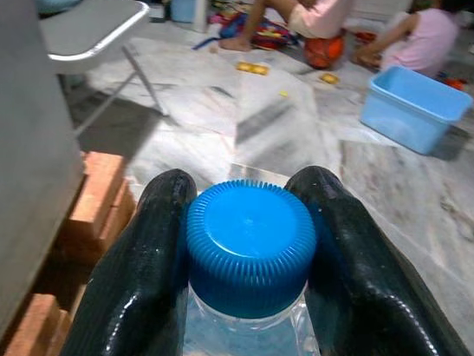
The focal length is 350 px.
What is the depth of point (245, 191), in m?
0.08
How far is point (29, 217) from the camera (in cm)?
58.0
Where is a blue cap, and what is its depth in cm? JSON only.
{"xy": [251, 239], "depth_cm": 7.0}
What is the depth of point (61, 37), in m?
0.84
